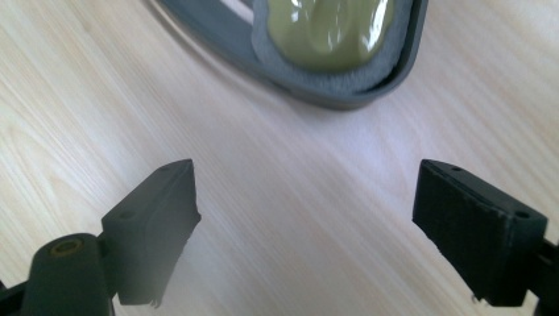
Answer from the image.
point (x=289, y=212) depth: 177 millimeters
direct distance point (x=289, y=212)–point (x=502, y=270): 121 millimeters
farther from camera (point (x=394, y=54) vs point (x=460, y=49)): point (x=460, y=49)
